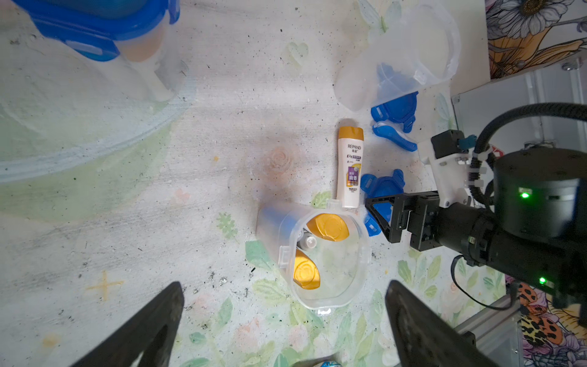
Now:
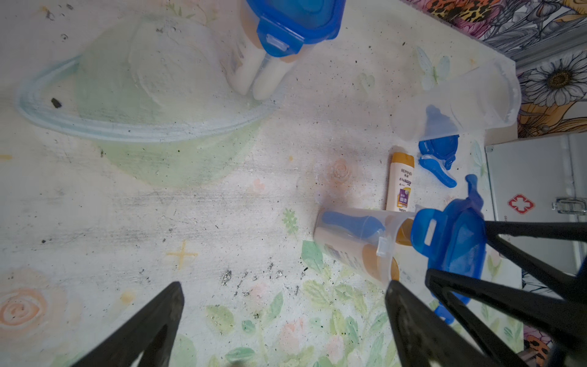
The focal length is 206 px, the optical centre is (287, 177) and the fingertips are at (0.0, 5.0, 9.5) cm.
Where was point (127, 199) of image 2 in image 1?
[24, 243]
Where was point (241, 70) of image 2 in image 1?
[111, 76]
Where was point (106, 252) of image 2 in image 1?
[14, 302]
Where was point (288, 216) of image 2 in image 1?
[223, 221]
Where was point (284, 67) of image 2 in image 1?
[143, 66]
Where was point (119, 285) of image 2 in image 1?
[37, 331]
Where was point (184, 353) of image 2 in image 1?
out of view
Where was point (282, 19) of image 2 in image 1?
[67, 15]
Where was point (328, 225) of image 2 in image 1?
[268, 223]
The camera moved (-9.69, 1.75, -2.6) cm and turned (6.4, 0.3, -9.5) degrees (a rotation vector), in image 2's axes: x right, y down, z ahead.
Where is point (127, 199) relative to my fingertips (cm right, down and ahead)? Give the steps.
Same point in image 1: (24, 243)
Lens distortion: small
Corrected for the turn = (24, 243) rotated by (-6.4, -0.3, 9.5) degrees = (3, 223)
Disparity in x = 3 − 127 = -124 px
Pixels from centre = 3 − 287 = -284 px
Depth = (focal length × move right − pixels from centre × move ahead) ÷ disparity = (206 × (-9.69) − (-284) × (-2.6)) ÷ (-124) = (-1996.14 − 738.4) ÷ (-124) = -2734.54 ÷ (-124) = 22.1 cm
Right of the camera ≈ -17.1 cm
Down from the camera ≈ 2.2 cm
From the fingertips = (right, down, depth) − fingertips = (-17.1, 2.2, 22.1) − (0.0, 5.0, 9.5) = (-17.1, -2.8, 12.6) cm
Would closing now pinch that exact spot? no
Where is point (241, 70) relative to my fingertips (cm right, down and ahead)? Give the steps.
Same point in image 1: (111, 76)
Lens distortion: small
Corrected for the turn = (111, 76) rotated by (-6.4, -0.3, 9.5) degrees = (135, 77)
Disparity in x = 135 − 241 = -106 px
Pixels from centre = 135 − 287 = -152 px
Depth = (focal length × move right − pixels from centre × move ahead) ÷ disparity = (206 × (-9.69) − (-152) × (-2.6)) ÷ (-106) = (-1996.14 − 395.2) ÷ (-106) = -2391.34 ÷ (-106) = 22.6 cm
Right of the camera ≈ -5.0 cm
Down from the camera ≈ -11.1 cm
From the fingertips = (right, down, depth) − fingertips = (-5.0, -11.1, 22.6) − (0.0, 5.0, 9.5) = (-5.0, -16.1, 13.1) cm
Would closing now pinch that exact spot? no
